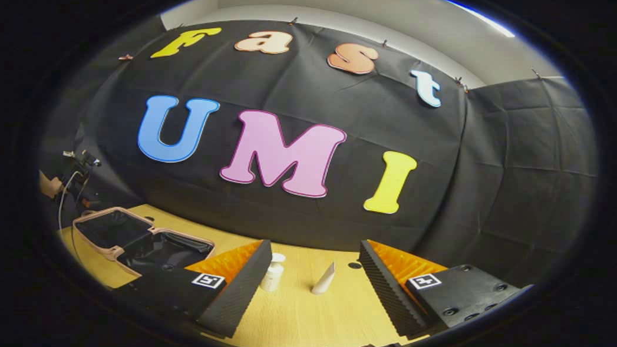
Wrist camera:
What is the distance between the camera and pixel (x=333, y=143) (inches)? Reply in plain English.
About 22.5 inches from the camera.

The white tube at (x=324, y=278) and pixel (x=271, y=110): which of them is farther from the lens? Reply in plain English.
pixel (x=271, y=110)

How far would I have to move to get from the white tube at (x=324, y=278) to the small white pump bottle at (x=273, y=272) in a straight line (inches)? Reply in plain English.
The distance is about 5.5 inches.

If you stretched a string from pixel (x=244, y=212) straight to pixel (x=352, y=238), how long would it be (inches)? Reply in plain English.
My estimate is 17.5 inches.

